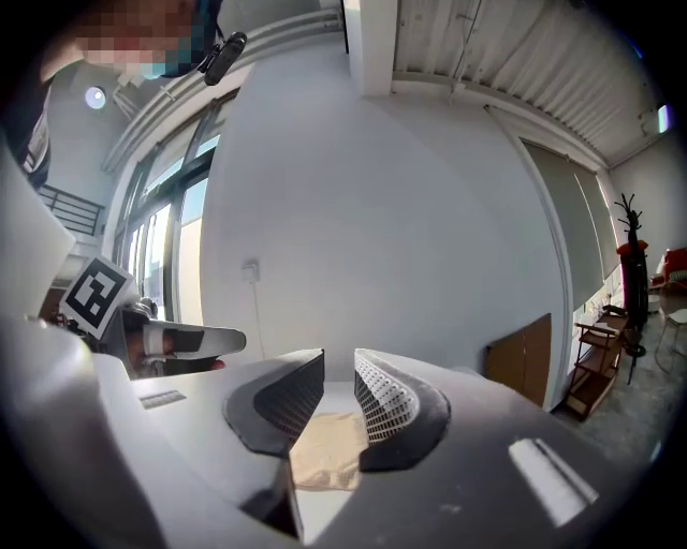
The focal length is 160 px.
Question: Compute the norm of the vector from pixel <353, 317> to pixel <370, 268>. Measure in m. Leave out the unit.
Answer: 0.226

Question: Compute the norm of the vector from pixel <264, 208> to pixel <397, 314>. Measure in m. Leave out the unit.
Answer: 0.842

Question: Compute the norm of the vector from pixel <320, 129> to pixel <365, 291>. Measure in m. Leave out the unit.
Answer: 0.999

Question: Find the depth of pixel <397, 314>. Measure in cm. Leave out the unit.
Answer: 66.1

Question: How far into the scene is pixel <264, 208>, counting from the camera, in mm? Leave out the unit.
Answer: 781

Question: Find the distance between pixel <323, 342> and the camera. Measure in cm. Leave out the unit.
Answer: 67.8

